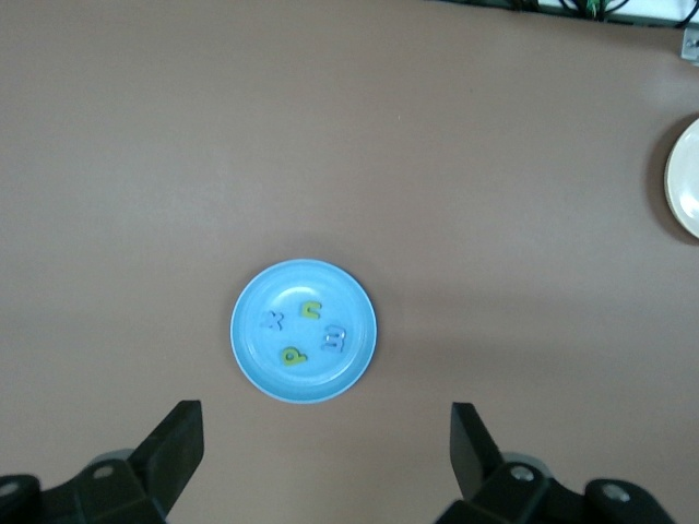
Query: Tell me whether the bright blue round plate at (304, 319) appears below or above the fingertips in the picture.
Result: above
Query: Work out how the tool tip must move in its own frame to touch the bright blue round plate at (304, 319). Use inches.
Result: left: 2.3, down: 2.0 and forward: 17.0
